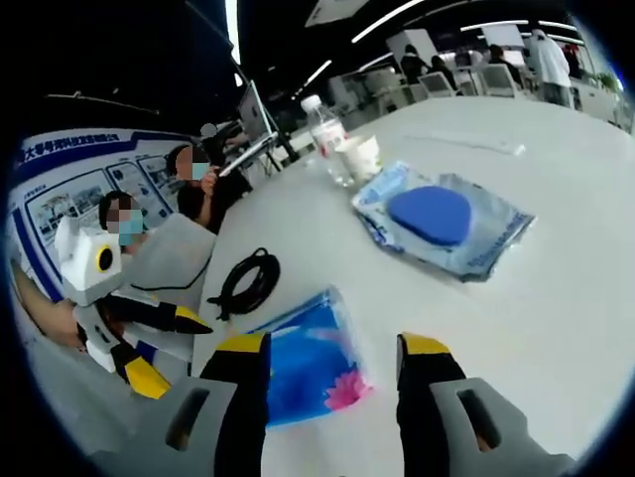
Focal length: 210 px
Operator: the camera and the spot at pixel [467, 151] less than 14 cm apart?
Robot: no
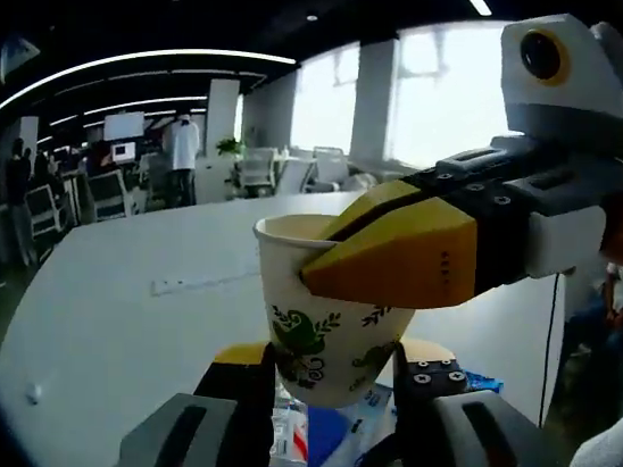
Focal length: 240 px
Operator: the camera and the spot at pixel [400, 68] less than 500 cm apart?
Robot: yes
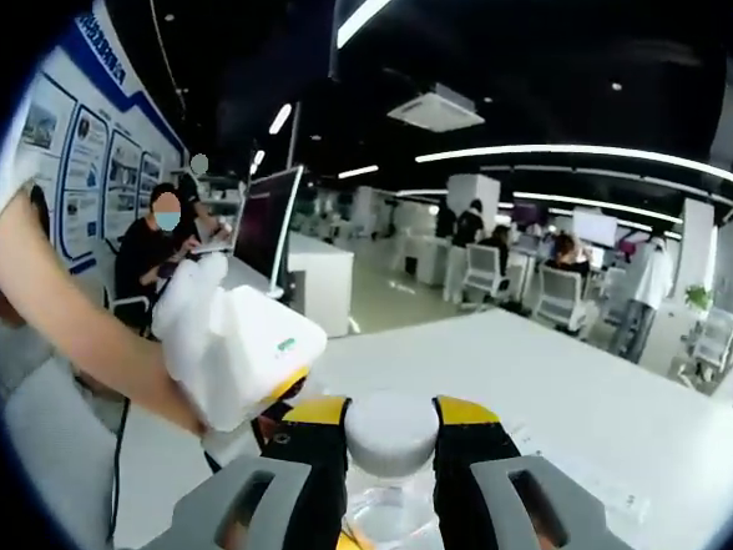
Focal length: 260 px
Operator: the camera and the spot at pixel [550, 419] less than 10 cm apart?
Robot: no
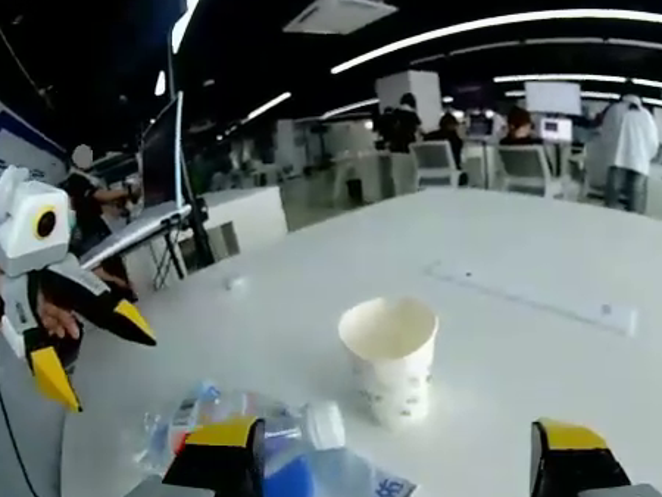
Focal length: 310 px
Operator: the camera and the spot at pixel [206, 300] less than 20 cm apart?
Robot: no
